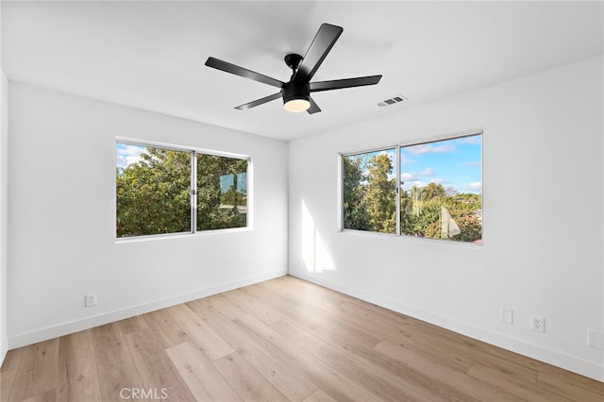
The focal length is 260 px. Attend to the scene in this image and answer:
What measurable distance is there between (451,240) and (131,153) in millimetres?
3868

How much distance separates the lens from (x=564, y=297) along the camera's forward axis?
6.89 feet

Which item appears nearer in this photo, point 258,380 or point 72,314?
point 258,380

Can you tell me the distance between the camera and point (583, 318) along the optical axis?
203 centimetres

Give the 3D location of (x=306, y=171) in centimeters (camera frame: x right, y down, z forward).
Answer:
(7, -50, 434)

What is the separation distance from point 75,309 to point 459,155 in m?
4.35

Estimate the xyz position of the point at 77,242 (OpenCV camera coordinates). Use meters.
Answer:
(-2.32, 0.44, 2.66)

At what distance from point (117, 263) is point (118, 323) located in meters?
0.65

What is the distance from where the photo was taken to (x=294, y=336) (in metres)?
2.59

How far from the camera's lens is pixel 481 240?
2592mm

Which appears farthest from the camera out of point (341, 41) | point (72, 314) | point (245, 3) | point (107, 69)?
point (72, 314)

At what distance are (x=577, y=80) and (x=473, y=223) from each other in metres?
1.41

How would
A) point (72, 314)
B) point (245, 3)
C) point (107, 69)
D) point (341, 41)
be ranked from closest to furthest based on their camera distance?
point (245, 3)
point (341, 41)
point (107, 69)
point (72, 314)

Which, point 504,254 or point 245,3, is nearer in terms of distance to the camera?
point 245,3

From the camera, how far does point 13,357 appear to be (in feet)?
7.26

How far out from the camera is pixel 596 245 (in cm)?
198

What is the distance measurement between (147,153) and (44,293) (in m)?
1.77

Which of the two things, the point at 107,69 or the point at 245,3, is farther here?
the point at 107,69

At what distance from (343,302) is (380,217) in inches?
48.9

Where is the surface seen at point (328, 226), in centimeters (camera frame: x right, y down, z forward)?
(42, 40, 397)

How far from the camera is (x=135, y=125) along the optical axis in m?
3.03

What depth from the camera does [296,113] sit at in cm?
318

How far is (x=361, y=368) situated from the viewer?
2100 millimetres
